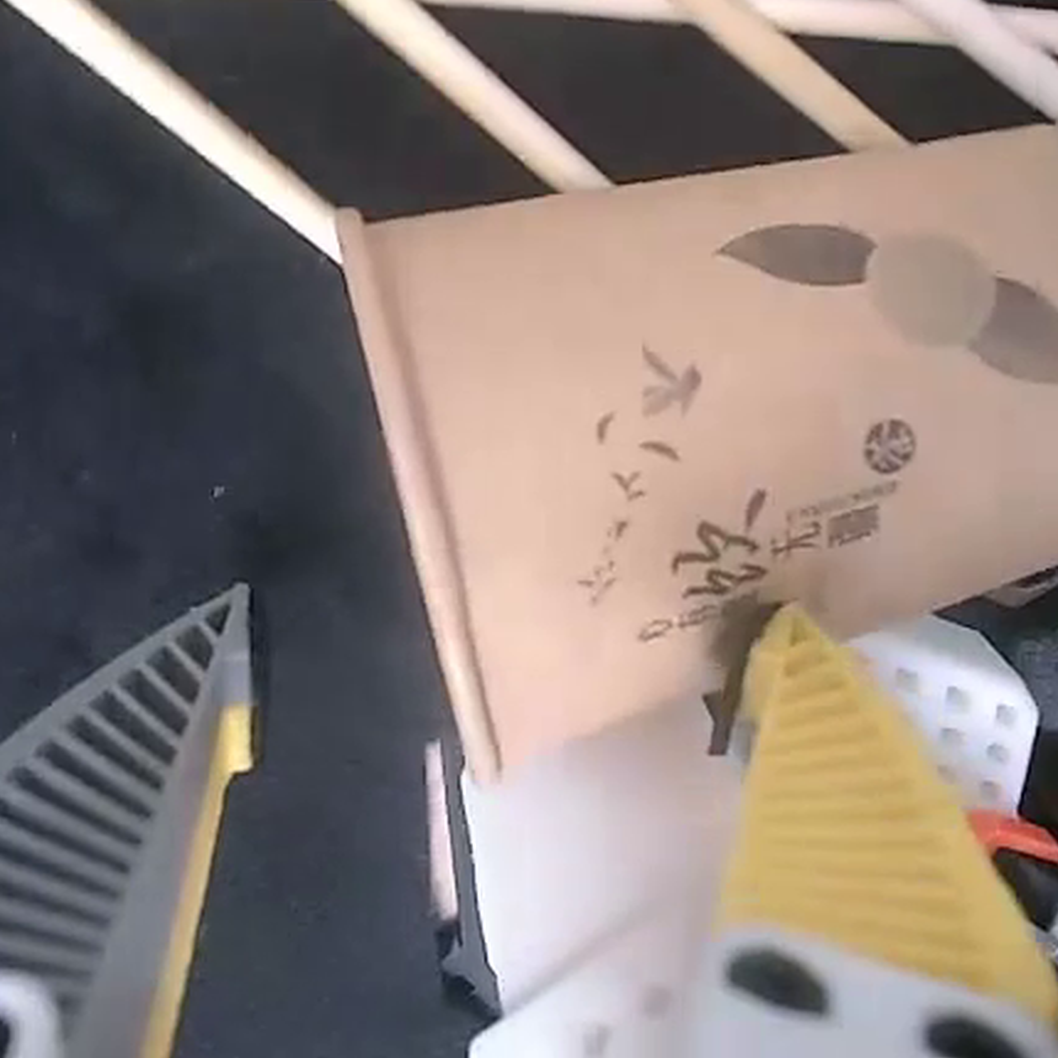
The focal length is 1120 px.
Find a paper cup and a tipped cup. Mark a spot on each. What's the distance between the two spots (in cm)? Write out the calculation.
Paper cup: at (776, 449), depth ≈ 14.4 cm
Tipped cup: at (749, 397), depth ≈ 14.2 cm
Gap in the image plane ≈ 0.8 cm
Depth gap = 14.4 − 14.2 = 0.2 cm
Total distance = √(gap in the image plane² + depth gap²) = √(0.8² + 0.2²) = 0.8 cm
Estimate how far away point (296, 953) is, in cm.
23.2
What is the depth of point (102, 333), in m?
0.169
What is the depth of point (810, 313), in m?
0.146
